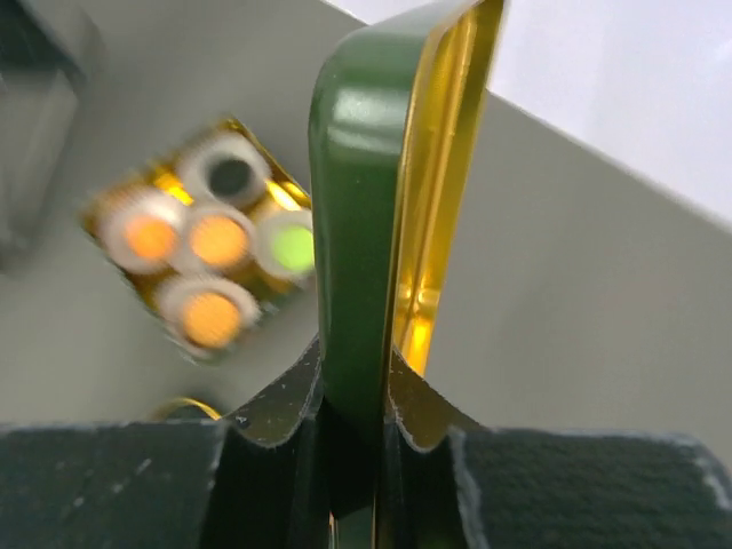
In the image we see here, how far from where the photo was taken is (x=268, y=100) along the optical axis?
1.625ft

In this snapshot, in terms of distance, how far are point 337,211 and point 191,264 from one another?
0.37m

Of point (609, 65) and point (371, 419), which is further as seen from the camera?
point (609, 65)

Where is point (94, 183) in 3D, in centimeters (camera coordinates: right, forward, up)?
(-27.5, 44.9, 9.6)

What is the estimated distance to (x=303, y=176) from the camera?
1.549ft

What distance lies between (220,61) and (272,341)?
325 mm

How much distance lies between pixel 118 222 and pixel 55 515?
435 millimetres

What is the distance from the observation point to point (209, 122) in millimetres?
480

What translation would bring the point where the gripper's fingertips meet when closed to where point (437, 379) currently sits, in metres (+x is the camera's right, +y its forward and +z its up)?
(0.072, 0.280, -0.076)

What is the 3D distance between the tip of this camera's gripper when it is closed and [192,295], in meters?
0.29

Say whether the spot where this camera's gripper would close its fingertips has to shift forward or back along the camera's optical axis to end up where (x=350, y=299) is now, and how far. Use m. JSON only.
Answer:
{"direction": "back", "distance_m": 0.071}

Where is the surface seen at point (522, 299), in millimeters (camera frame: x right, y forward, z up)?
(161, 460, -21)

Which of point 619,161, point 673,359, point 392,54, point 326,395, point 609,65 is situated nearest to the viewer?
point 392,54

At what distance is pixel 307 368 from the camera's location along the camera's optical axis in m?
0.11

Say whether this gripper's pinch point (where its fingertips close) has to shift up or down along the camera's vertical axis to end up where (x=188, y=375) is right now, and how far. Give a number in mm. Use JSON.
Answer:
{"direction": "down", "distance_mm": 69}

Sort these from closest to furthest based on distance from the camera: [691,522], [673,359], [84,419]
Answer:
1. [691,522]
2. [84,419]
3. [673,359]

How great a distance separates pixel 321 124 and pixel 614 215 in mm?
520

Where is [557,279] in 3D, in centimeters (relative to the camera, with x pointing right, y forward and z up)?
(20.2, 47.0, -0.1)

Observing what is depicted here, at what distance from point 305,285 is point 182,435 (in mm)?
397

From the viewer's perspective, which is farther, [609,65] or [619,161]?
[619,161]

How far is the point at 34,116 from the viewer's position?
0.46 meters

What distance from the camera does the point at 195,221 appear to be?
16.33 inches

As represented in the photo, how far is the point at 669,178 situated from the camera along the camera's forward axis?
19.88 inches

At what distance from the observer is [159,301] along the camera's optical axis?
395mm

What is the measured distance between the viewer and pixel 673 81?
16.14 inches

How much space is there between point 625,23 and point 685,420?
0.38 metres

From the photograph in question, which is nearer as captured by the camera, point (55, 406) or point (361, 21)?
point (55, 406)
